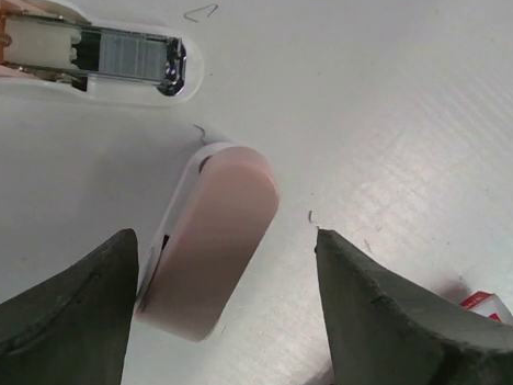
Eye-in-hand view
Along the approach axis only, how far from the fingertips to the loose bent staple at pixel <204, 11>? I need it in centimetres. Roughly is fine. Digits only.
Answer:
7
